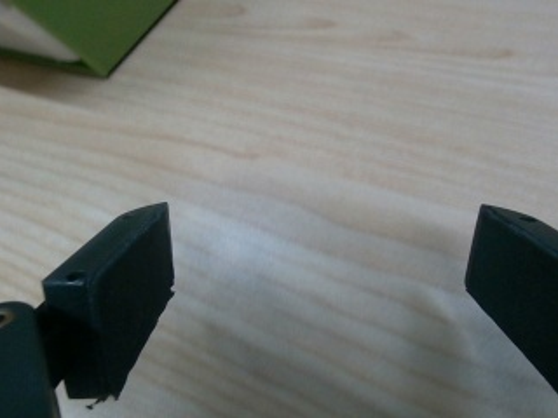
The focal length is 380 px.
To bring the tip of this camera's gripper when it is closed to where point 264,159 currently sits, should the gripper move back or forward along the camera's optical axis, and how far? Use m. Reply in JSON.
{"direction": "forward", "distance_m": 0.033}

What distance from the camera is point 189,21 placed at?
0.202 meters

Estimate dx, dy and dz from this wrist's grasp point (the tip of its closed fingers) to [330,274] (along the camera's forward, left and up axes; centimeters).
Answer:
(0.6, -0.6, -1.4)

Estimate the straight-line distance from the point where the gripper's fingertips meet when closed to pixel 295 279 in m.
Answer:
0.017

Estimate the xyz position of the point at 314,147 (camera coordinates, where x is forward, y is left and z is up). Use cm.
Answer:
(14.8, -1.4, 2.4)

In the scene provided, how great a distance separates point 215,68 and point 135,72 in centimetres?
3.9

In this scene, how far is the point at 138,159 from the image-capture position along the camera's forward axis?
0.491 feet

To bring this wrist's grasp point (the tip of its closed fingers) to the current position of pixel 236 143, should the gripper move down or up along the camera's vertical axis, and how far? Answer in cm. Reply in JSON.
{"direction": "up", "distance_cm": 3.2}

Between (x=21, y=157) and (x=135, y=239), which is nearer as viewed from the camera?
(x=135, y=239)

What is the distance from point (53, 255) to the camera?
128 millimetres

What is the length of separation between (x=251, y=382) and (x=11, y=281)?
3.39 inches

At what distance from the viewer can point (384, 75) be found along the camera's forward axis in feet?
0.552

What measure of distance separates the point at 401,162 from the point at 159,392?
11.0cm

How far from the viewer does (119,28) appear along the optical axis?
6.91 inches

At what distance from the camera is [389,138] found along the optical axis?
0.147 metres

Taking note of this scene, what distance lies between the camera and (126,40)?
7.17 inches

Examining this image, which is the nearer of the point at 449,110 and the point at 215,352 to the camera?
the point at 215,352

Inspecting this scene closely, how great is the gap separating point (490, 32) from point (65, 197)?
0.669 ft

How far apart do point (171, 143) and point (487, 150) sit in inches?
4.81

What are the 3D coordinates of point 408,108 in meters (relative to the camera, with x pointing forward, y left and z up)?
(0.156, -0.054, 0.041)

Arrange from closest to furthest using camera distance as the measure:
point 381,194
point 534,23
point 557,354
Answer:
1. point 557,354
2. point 381,194
3. point 534,23

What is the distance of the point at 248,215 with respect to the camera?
132 millimetres

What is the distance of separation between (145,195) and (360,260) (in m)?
0.080

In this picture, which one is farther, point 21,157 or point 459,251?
point 21,157

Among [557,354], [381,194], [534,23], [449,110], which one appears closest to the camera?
[557,354]

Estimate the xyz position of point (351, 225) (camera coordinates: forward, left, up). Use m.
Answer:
(0.127, -0.024, -0.006)

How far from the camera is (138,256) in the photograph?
0.246ft
